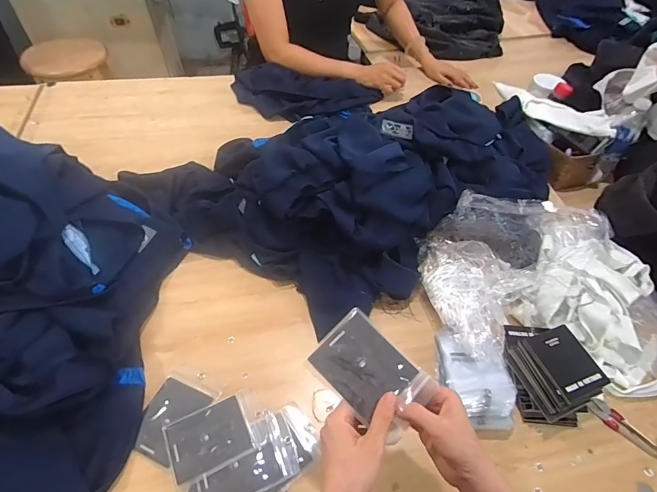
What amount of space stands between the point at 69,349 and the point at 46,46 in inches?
54.22

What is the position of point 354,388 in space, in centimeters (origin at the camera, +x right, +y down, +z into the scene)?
(2.9, 15.4, 41.0)

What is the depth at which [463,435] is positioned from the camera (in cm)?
37.2

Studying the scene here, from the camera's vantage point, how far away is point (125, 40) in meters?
1.834

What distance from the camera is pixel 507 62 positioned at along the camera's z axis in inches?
49.99

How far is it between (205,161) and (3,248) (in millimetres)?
433

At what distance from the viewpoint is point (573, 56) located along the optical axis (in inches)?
47.80

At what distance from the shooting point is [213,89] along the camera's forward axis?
1067 mm

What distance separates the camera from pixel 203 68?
257.2cm

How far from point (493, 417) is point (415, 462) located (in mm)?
125

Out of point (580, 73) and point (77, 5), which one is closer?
point (580, 73)

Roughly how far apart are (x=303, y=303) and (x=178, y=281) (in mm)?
225

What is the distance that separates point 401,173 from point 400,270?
6.42 inches

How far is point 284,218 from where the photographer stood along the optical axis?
2.171ft

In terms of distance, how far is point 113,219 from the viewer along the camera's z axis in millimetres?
682

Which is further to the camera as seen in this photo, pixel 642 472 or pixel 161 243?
pixel 161 243

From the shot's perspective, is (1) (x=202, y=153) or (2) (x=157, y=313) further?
(1) (x=202, y=153)

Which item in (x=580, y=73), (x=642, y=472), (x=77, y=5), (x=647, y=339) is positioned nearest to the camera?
(x=642, y=472)

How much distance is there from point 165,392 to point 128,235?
28.0 centimetres

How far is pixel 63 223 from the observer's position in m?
0.597

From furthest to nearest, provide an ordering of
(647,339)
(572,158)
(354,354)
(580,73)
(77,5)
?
(77,5) → (580,73) → (572,158) → (647,339) → (354,354)

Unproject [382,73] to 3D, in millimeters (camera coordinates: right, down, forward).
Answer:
(146, -456, 1018)

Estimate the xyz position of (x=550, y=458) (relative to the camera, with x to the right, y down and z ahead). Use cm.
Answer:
(30.7, 29.3, 50.3)
